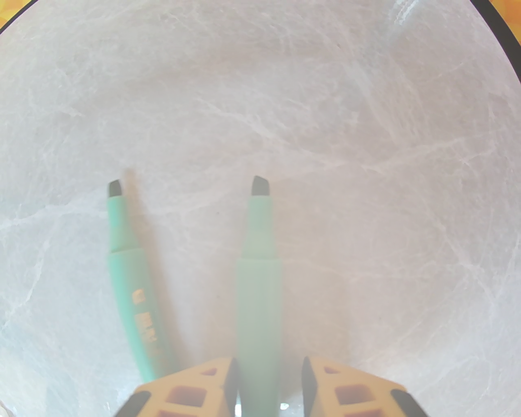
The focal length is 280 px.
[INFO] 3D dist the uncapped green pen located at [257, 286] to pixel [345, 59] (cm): 9.8
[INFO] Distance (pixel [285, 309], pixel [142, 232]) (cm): 5.9
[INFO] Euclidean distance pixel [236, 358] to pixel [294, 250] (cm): 4.3
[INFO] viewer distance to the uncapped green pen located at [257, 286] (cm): 8.3
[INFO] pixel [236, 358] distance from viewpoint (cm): 8.7
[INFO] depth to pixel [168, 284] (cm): 9.4
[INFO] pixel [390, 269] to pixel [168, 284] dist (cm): 8.3
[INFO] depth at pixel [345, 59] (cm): 9.8
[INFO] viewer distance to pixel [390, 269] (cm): 9.5
